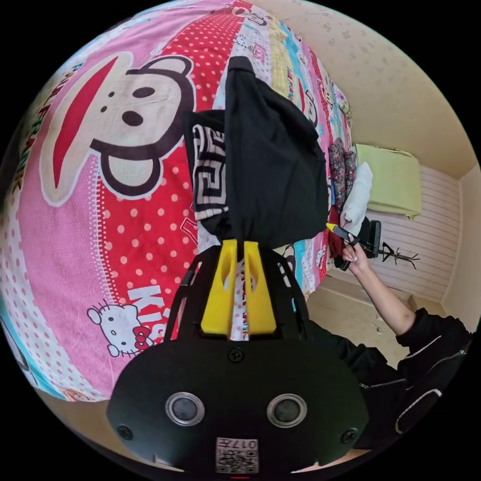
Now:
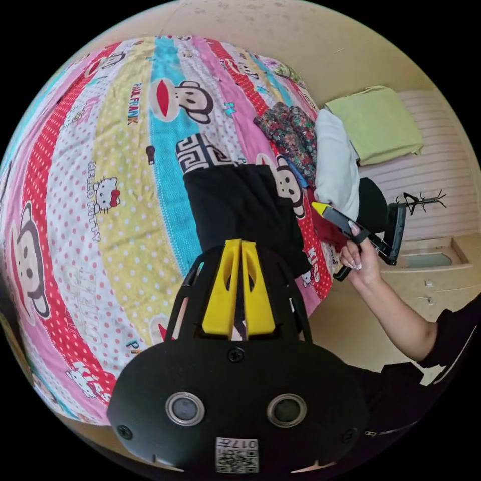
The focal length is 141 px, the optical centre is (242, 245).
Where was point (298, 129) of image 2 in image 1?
[348, 167]
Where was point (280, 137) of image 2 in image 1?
[338, 167]
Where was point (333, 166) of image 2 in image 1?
[359, 202]
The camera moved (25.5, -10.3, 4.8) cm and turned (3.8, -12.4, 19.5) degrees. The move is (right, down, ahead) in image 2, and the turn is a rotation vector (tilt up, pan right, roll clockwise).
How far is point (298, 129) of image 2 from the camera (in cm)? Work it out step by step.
Match in image 1: (348, 167)
Lens distortion: too large to triangulate
Depth ≈ 37.9 cm
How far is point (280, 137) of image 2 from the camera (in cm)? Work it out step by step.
Match in image 1: (338, 167)
Lens distortion: too large to triangulate
Depth ≈ 37.0 cm
